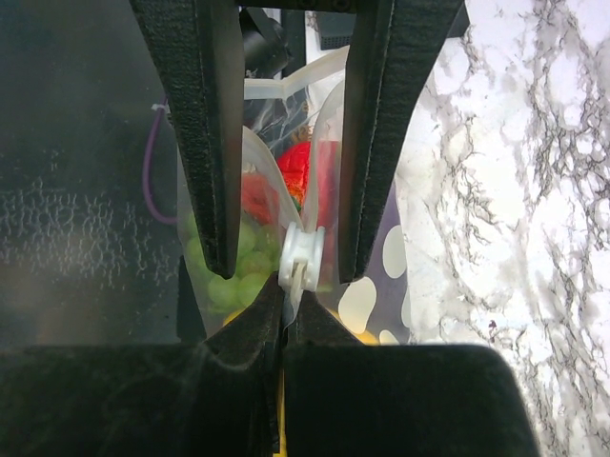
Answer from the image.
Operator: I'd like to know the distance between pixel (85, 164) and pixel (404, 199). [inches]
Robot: I'd say 15.9 inches.
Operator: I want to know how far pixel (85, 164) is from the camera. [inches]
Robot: It's 18.5 inches away.
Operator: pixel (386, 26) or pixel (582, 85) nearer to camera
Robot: Pixel (386, 26) is closer.
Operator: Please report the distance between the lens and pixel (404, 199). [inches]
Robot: Close to 18.2 inches.
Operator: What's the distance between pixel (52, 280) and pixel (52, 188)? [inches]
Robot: ~4.5 inches
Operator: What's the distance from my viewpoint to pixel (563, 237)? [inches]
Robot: It's roughly 17.9 inches from the lens.
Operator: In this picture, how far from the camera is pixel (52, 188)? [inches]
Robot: Around 18.2 inches.
